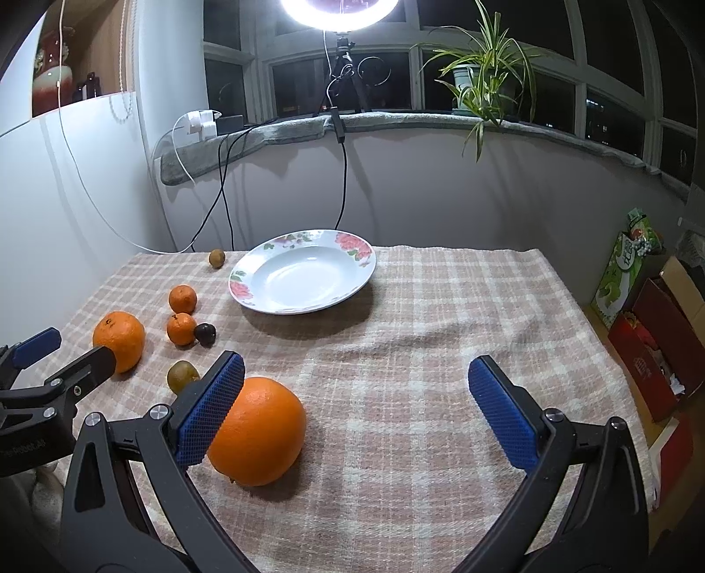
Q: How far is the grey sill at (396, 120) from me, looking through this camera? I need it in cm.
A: 41.5 cm
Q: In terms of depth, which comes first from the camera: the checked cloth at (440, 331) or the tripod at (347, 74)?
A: the checked cloth
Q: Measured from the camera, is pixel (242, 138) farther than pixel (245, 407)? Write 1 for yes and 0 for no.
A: 1
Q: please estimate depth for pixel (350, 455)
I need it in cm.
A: 16.1 cm
